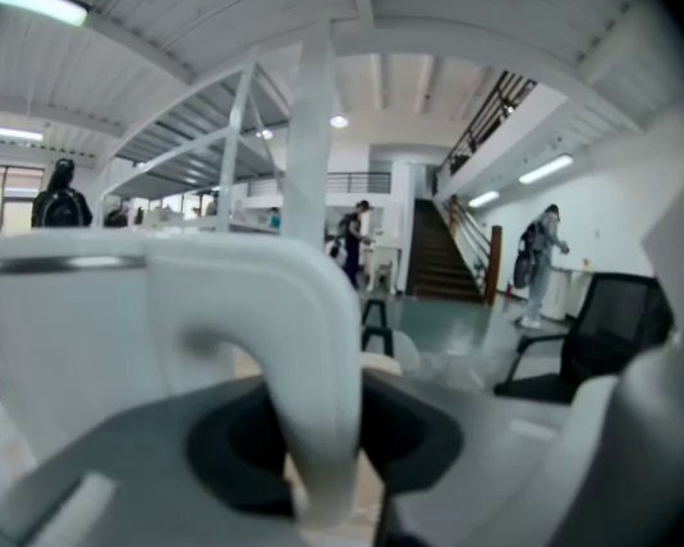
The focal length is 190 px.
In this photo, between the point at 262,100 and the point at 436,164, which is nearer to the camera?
the point at 262,100

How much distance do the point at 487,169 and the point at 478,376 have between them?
3385 millimetres

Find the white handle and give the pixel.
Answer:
[312, 345]

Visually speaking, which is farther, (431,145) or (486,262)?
(431,145)

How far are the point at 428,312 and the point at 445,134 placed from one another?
6.355m

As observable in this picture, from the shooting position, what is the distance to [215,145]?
2.340ft

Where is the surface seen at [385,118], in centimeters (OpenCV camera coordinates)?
(155.9, -515.4, 542.2)

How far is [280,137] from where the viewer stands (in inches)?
215.02

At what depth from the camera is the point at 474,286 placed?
9.769 feet

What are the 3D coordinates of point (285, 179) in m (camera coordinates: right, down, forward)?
(-0.332, -0.576, 1.072)

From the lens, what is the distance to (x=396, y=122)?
17.755ft

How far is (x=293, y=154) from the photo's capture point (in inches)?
41.30

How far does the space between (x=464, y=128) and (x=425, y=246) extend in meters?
5.084

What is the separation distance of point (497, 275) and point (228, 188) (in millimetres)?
3463

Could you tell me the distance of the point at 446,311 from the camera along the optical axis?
2251mm

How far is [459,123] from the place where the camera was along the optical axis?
5.070 meters

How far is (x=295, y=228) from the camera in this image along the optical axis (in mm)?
1101

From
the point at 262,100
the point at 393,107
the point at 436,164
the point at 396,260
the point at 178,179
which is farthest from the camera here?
the point at 436,164
